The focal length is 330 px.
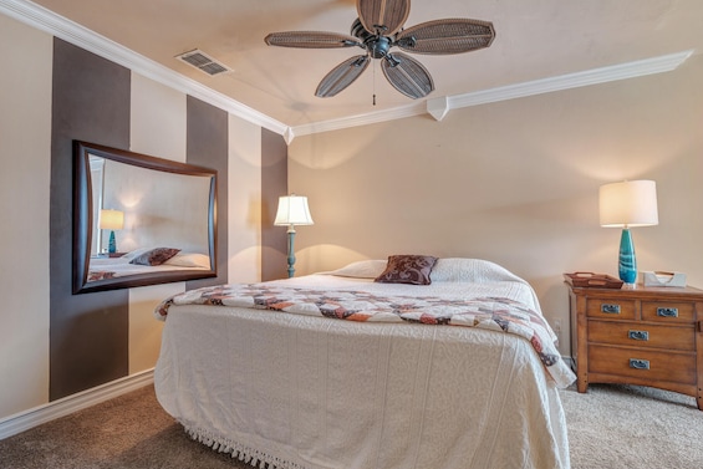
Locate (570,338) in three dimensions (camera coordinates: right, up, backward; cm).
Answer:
(180, -86, -270)

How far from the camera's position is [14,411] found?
1.80 m

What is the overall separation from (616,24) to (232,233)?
3.32 metres

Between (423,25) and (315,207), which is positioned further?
(315,207)

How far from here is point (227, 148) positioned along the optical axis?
3184mm

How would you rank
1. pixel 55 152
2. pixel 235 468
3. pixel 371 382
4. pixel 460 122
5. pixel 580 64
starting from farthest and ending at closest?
pixel 460 122 → pixel 580 64 → pixel 55 152 → pixel 235 468 → pixel 371 382

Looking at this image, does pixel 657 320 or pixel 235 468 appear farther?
pixel 657 320

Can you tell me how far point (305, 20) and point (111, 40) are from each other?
1331mm

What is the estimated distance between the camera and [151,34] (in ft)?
7.02

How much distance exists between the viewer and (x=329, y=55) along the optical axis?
7.77 feet

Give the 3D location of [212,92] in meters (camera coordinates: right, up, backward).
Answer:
(-1.25, 1.27, -2.96)

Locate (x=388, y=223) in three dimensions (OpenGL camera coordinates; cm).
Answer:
(38, 12, -341)

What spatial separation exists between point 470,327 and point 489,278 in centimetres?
152

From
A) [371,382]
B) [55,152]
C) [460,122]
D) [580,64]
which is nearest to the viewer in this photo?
[371,382]

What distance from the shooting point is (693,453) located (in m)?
1.59

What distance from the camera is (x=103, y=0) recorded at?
1.84m

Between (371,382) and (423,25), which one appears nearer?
(371,382)

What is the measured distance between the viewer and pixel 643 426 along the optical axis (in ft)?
6.04

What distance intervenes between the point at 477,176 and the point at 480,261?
85 cm

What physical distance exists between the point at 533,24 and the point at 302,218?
92.7 inches

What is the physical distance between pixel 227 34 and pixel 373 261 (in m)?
2.09

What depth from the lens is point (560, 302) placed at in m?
2.74

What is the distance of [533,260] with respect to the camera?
9.31 feet
